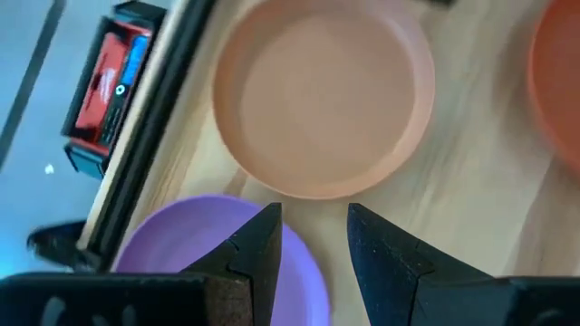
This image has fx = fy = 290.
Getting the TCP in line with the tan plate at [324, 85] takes 1.9cm to the right and 3.3cm up.
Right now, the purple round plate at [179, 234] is 19.6cm from the gripper tips.
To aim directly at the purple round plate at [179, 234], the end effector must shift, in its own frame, down.
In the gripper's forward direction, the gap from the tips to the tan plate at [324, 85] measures 17.6cm.
